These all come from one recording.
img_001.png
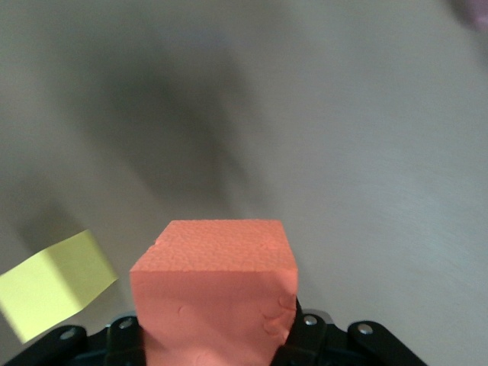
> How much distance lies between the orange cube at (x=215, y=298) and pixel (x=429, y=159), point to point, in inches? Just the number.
8.4
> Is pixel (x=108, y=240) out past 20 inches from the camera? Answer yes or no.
No
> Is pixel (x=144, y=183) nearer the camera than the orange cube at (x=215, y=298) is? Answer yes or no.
No
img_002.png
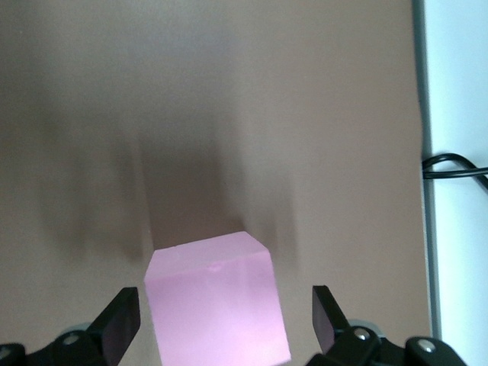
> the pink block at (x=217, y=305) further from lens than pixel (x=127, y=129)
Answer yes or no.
No
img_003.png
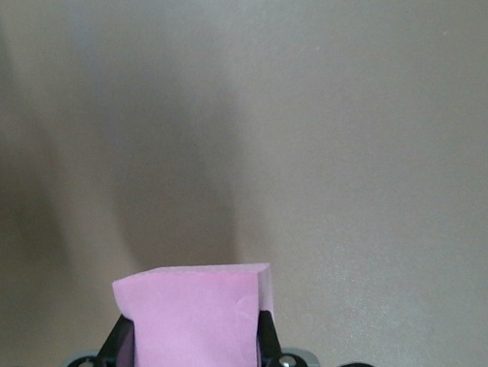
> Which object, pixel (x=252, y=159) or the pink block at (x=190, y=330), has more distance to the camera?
pixel (x=252, y=159)
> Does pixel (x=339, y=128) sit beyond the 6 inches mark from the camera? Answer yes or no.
Yes
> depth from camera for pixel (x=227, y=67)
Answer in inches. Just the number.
10.4
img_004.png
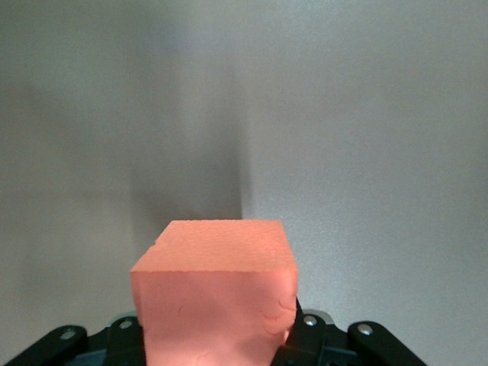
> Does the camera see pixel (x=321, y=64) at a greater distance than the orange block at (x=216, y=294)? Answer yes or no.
Yes
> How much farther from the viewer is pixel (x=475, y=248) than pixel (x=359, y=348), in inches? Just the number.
5.5
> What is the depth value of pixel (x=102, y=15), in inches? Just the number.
8.3
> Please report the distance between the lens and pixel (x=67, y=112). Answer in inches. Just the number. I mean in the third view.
10.5
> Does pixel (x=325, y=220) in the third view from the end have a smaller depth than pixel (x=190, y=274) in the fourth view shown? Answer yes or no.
No
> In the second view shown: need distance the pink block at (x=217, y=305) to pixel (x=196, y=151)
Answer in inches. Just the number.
3.9
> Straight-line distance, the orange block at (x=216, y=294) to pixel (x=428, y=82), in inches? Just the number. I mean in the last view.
8.9
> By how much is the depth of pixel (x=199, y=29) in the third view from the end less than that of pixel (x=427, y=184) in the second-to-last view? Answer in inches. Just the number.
2.2
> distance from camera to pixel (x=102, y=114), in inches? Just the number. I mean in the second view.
7.2
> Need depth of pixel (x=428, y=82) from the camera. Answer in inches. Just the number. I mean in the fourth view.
8.9
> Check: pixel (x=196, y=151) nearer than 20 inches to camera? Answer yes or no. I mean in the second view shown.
Yes
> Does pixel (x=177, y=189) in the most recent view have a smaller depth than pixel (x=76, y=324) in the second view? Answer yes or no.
No
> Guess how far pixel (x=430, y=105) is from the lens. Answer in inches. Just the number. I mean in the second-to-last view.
10.0
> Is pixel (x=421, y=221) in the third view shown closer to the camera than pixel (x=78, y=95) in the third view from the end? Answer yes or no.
No
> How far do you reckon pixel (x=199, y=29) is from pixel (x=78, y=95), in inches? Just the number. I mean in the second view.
3.5
